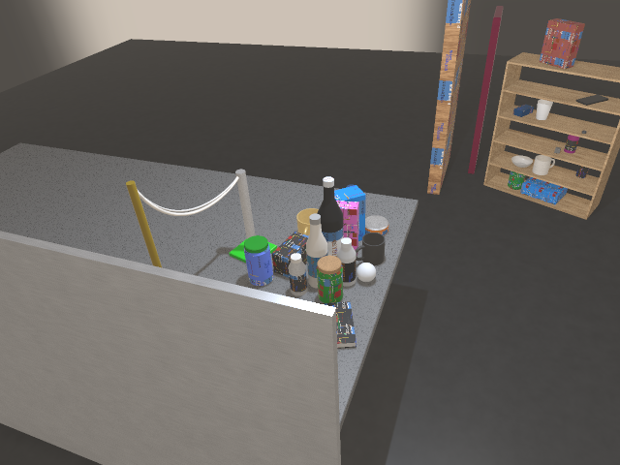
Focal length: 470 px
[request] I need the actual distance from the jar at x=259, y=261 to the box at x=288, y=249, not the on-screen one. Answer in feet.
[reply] approximately 0.4 ft
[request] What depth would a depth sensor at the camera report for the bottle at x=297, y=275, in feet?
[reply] approximately 4.2 ft
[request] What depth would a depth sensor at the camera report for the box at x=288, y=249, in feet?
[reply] approximately 4.6 ft
